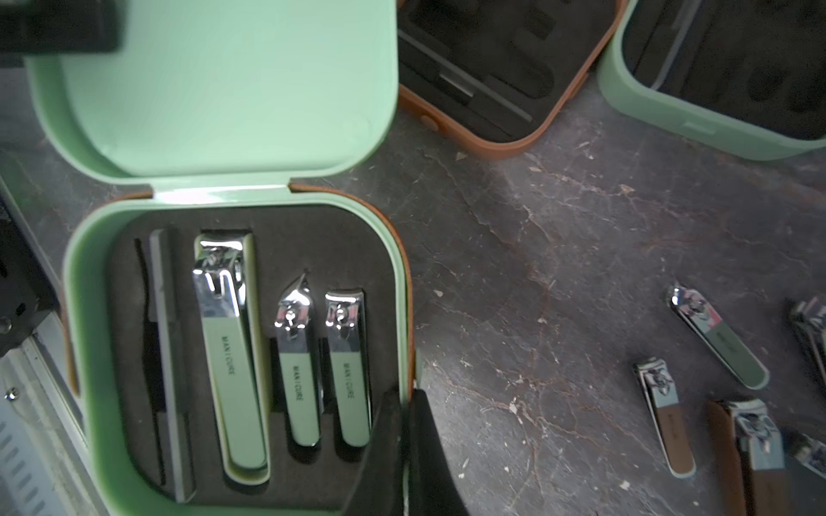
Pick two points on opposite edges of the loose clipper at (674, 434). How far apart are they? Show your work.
Physical size: about 5.9 cm
Edge pixels: (648, 359), (689, 476)
Size in the image = sqrt((689 - 648)^2 + (476 - 359)^2) = 124 px
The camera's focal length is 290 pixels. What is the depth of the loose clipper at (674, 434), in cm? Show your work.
Distance from the camera = focal length * physical size / size in the image = 290 * 5.9 / 124 = 13.8 cm
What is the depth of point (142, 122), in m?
0.086
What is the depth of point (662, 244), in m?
0.155
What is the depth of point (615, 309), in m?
0.157
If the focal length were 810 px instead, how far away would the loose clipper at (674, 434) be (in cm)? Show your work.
Distance from the camera = focal length * physical size / size in the image = 810 * 5.9 / 124 = 38.5 cm
